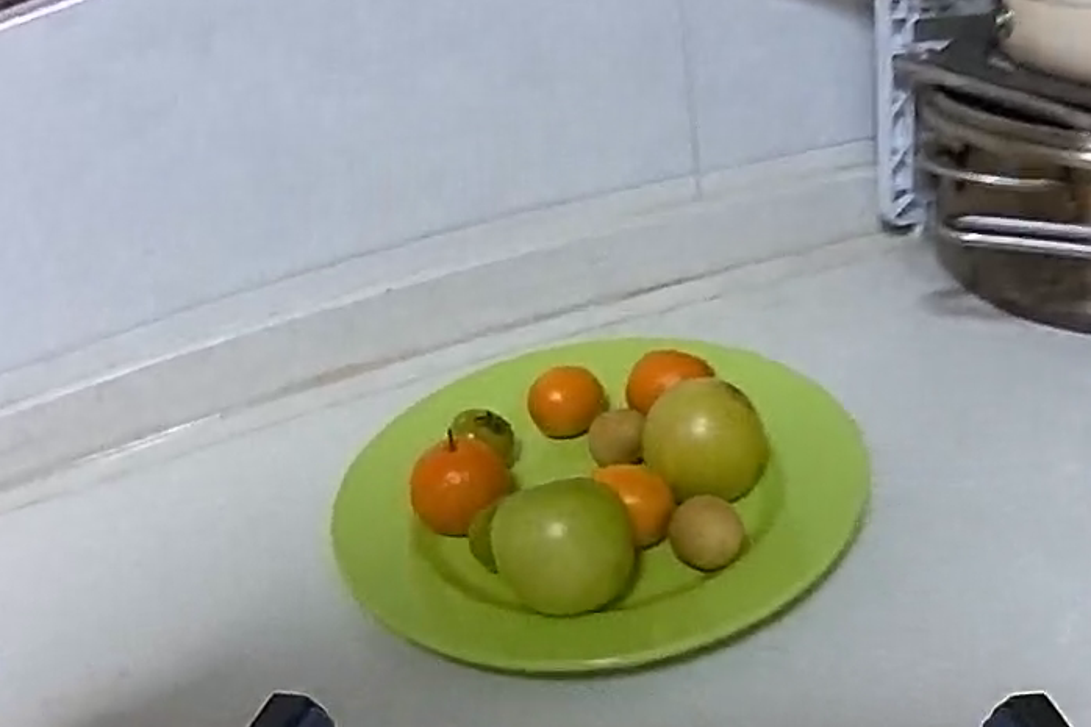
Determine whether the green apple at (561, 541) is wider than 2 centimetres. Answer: yes
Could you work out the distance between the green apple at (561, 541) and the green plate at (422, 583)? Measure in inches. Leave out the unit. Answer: 2.7
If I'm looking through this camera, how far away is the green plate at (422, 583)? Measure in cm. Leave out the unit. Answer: 35.1
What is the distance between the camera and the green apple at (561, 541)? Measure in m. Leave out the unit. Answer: 0.320
